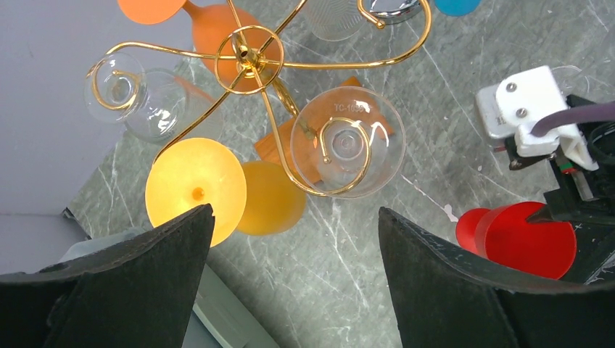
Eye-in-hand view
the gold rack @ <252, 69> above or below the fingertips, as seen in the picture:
above
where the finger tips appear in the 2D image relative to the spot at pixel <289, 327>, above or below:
above
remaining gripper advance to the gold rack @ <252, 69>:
0.134 metres
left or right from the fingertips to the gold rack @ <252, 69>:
left
